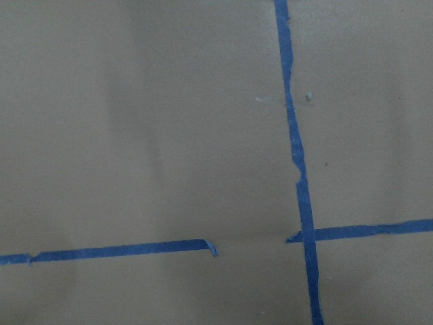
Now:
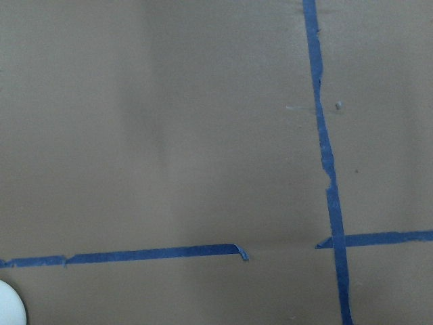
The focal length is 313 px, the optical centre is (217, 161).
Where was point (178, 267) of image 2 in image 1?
[147, 263]
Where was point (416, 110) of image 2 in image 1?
[386, 101]
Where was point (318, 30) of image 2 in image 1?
[289, 18]
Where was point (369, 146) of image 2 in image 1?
[339, 139]
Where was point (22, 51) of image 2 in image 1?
out of view
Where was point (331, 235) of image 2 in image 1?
[300, 230]
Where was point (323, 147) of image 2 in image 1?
[292, 139]
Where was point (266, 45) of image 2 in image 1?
[235, 34]
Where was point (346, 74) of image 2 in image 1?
[316, 65]
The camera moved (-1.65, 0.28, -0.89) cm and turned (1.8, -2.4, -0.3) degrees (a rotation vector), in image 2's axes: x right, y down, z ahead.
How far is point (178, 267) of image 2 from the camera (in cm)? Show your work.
In image 1: (147, 263)
Lens distortion: small
With the camera's turn undone = (147, 263) rotated by (-1.8, 2.4, 0.3) degrees = (159, 273)
Disparity in x = 159 - 178 = -19 px
Pixels from centre = 159 - 217 = -58 px
Depth = (focal length * move right - pixels from centre * move ahead) / disparity = (313 * (-1.65) - (-58) * (-0.89)) / (-19) = (-516.45 - 51.62) / (-19) = -568.07 / (-19) = 29.9 cm
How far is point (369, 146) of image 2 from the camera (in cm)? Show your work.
In image 1: (339, 139)
Lens distortion: small
With the camera's turn undone = (339, 139) rotated by (-1.8, 2.4, 0.3) degrees = (354, 149)
Disparity in x = 354 - 369 = -15 px
Pixels from centre = 354 - 217 = 137 px
Depth = (focal length * move right - pixels from centre * move ahead) / disparity = (313 * (-1.65) - 137 * (-0.89)) / (-15) = (-516.45 - (-121.93)) / (-15) = -394.52 / (-15) = 26.3 cm
